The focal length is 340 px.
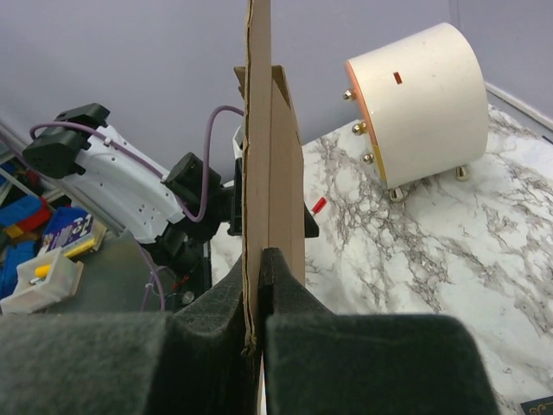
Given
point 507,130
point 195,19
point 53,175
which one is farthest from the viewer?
point 195,19

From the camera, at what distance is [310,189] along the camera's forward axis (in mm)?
789

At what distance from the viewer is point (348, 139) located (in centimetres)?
84.9

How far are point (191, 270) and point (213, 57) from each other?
19.00 inches

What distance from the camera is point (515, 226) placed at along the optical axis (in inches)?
21.10

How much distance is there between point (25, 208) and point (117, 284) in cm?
190.2

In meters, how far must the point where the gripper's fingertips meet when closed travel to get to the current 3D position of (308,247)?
0.54

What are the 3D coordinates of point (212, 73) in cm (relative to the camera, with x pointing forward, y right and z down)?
(79.3, -15.4, -31.8)

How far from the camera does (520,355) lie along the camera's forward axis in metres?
0.43

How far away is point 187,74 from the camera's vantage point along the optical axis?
2.573 feet

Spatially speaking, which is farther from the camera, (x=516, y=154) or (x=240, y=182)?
(x=516, y=154)

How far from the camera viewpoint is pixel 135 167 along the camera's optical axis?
0.52m

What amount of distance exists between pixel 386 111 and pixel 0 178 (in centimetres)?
277.7

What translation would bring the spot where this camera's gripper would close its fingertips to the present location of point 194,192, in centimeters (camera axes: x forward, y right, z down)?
(34.9, -11.5, -4.3)

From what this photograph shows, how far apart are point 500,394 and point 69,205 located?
2716 millimetres

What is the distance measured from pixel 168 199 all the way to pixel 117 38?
0.42 m

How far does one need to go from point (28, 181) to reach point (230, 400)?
298.5 cm

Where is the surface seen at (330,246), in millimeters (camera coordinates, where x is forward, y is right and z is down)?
(661, 102, 73)

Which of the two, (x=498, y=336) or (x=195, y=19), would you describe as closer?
(x=498, y=336)

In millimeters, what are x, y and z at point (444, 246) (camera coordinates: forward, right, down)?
(564, 278, 63)

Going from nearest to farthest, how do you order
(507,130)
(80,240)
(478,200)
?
1. (478,200)
2. (507,130)
3. (80,240)

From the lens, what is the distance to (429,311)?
0.51 meters

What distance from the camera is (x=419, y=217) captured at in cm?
62.0

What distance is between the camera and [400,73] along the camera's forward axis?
507 millimetres

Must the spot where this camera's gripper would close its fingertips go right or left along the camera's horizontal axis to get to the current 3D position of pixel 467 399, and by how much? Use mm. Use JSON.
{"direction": "right", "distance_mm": 23}

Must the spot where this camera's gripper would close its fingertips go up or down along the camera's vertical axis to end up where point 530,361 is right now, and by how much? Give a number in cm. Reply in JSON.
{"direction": "down", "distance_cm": 17.2}

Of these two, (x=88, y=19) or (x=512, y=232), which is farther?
(x=88, y=19)
